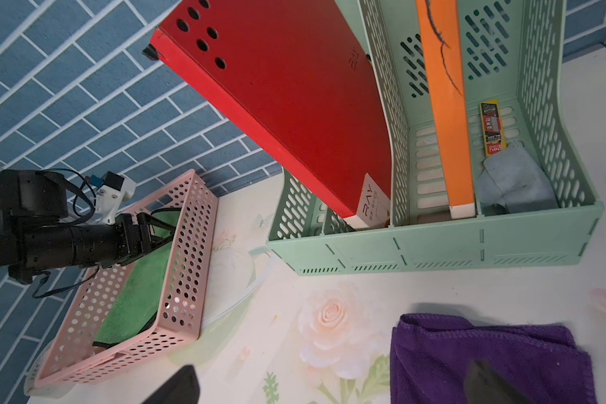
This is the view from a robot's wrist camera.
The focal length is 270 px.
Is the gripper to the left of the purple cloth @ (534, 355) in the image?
yes
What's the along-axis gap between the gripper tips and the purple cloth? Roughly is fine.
4 in
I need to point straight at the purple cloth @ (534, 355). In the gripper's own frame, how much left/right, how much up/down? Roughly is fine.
7 in to the right / 5 in down
